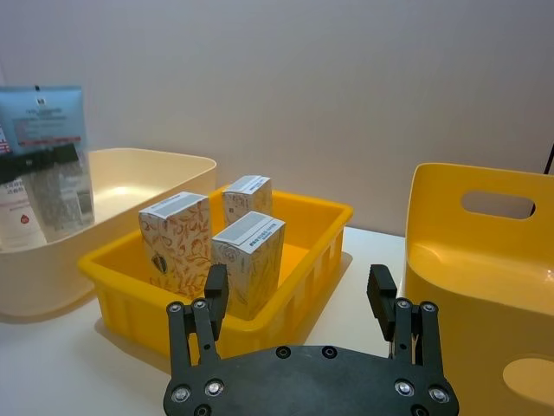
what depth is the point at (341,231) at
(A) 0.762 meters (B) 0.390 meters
B
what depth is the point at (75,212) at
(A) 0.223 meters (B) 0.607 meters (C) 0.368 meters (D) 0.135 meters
C
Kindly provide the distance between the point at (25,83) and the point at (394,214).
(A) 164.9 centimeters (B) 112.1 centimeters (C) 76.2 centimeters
C
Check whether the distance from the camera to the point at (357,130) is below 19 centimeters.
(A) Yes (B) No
B
